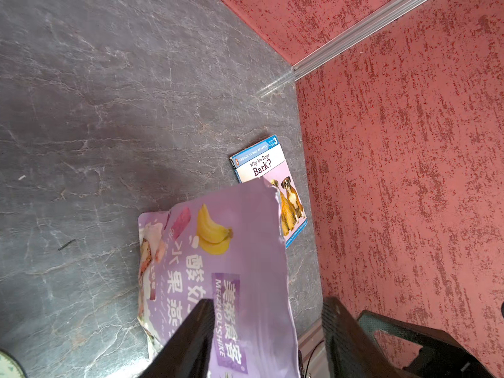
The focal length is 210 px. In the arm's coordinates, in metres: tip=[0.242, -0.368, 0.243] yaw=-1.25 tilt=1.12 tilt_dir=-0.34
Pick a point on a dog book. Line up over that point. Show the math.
Dog book: pixel (261, 160)
Where the gripper would land: (104, 282)
Error right in the picture ≈ 0.237 m
Error up in the picture ≈ 0.216 m
Picture right, in the arm's axes = (cos(yaw), sin(yaw)) = (cos(-1.25), sin(-1.25)) = (0.315, -0.949)
Picture up, in the arm's axes = (-sin(yaw), cos(yaw)) = (0.949, 0.315)
Move = error right × picture right + error up × picture up = 0.237 × (0.315, -0.949) + 0.216 × (0.949, 0.315) = (0.280, -0.157) m
Target = tip + move = (0.242, -0.368) + (0.280, -0.157) = (0.522, -0.525) m
Length of the move = √(0.280² + (-0.157)²) = 0.321 m
Lined up to begin with (within 0.02 m)? 0.321 ≥ 0.02, so no
